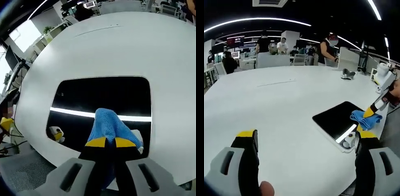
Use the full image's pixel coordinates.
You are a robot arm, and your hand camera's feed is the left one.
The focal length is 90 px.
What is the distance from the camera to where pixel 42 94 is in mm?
258

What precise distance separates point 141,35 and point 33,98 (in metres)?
0.485

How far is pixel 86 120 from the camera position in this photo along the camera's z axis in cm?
16.0

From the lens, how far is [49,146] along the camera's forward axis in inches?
6.57

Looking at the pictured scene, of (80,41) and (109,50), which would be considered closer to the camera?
(109,50)

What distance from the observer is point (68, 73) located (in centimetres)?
24.7

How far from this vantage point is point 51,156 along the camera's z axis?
0.154 metres

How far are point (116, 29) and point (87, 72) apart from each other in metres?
0.278

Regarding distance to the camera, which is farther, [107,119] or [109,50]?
[109,50]

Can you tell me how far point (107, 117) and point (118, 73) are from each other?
0.106 meters

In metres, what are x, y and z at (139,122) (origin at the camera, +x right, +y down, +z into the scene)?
(0.068, 0.040, 0.125)

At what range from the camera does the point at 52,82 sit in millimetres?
259

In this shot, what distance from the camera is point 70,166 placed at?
4.7cm

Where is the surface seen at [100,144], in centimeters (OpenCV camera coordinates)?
(0.2, 5.0, 8.3)

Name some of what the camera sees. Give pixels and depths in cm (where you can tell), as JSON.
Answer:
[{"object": "blue cloth", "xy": [109, 124], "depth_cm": 12.0}, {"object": "mirror", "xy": [100, 96]}]

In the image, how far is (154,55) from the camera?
0.569 ft

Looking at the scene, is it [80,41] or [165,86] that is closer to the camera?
[165,86]

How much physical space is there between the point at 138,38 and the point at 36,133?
1.502ft
